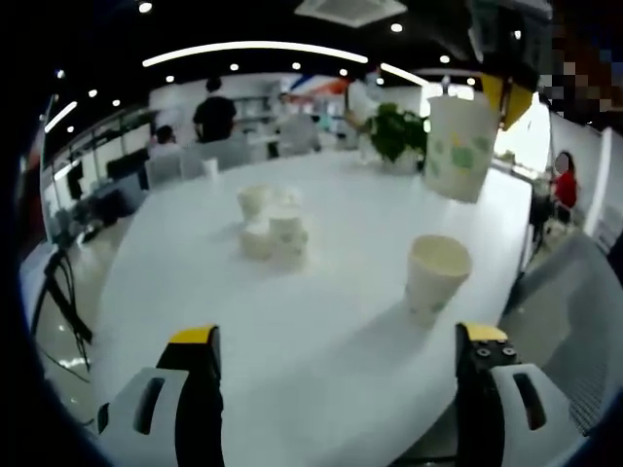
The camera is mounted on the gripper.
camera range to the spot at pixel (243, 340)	201 mm.
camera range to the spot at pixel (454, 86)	3608 mm.
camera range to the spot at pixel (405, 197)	579 mm.
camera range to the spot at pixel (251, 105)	3980 mm.
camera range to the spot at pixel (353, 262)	327 mm.
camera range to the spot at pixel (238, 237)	385 mm.
